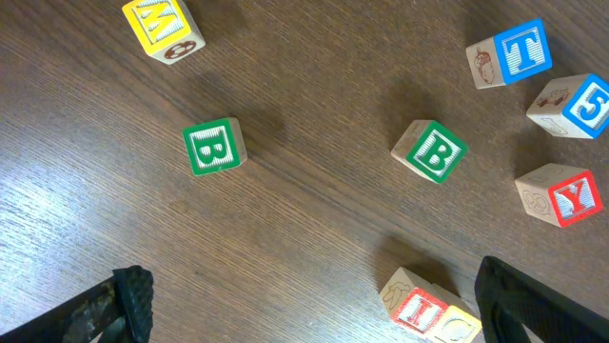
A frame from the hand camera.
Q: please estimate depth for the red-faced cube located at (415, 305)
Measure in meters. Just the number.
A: 0.210
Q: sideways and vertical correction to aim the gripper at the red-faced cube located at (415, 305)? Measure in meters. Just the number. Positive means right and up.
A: (0.076, -0.102)
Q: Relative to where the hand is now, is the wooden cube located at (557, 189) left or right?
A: right
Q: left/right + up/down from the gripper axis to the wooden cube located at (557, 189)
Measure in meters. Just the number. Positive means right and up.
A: (0.165, -0.025)
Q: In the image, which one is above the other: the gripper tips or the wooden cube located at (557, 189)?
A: the wooden cube located at (557, 189)
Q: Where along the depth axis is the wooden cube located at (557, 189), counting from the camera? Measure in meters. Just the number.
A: 0.199
